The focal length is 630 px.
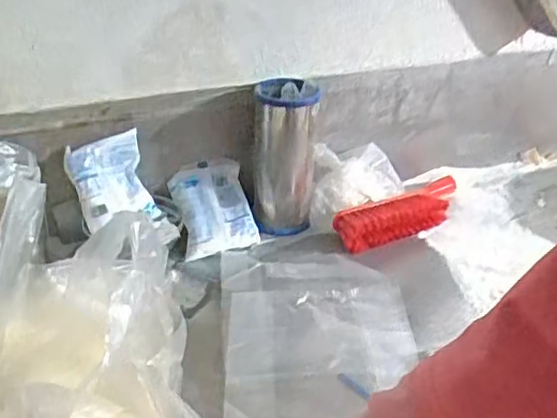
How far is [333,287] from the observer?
2.884ft

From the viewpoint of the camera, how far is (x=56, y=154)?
897 mm

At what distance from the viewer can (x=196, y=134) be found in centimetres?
98.9

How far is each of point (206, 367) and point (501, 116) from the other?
0.809 m

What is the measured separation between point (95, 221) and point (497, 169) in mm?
791

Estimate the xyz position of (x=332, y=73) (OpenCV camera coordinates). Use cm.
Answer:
(8.4, -21.5, 107.4)

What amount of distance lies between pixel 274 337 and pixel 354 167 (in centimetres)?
39.7

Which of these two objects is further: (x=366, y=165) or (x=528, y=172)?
(x=528, y=172)

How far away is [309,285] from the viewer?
0.887m

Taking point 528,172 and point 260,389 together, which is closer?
point 260,389

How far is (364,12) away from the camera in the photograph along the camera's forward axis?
1.179m

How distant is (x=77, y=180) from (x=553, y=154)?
3.080 ft

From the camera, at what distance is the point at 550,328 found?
26.5 centimetres

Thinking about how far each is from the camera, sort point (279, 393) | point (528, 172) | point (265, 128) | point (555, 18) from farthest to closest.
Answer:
point (528, 172), point (555, 18), point (265, 128), point (279, 393)

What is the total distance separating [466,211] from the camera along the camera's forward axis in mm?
1117

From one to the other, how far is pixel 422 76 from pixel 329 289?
1.576ft

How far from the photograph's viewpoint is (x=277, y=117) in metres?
1.005

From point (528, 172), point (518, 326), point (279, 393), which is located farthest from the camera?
point (528, 172)

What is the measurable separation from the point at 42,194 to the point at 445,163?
2.796 ft

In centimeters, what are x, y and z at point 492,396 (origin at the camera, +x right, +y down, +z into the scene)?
(9.3, 8.3, 28.0)

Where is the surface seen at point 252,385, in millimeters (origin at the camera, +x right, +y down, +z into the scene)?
(-29, 197, 689)

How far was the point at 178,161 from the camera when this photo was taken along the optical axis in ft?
3.265

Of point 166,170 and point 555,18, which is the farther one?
point 555,18
